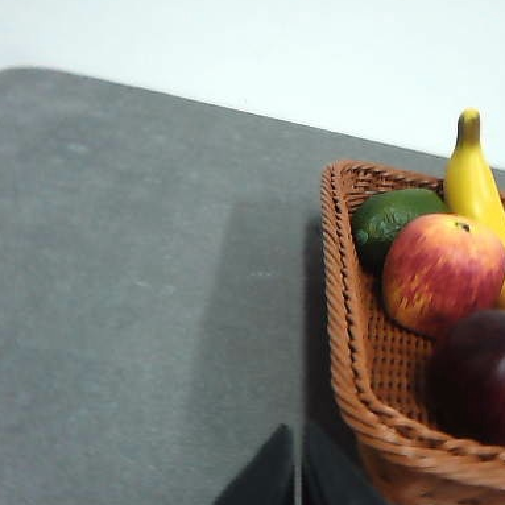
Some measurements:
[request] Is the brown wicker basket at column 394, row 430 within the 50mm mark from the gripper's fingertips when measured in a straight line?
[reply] nope
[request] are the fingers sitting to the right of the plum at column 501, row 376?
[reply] nope
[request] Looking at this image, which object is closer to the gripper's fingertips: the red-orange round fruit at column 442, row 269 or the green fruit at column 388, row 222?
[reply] red-orange round fruit
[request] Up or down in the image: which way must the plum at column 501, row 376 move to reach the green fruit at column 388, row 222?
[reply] up
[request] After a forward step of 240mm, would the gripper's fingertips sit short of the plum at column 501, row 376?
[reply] nope
